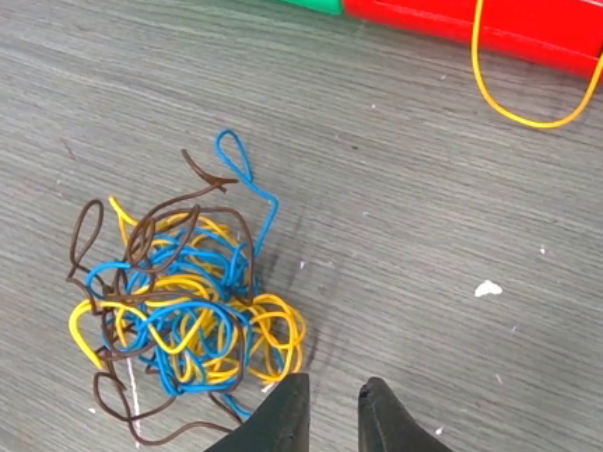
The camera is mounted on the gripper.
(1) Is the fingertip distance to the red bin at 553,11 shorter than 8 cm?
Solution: No.
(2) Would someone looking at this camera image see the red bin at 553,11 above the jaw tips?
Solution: Yes.
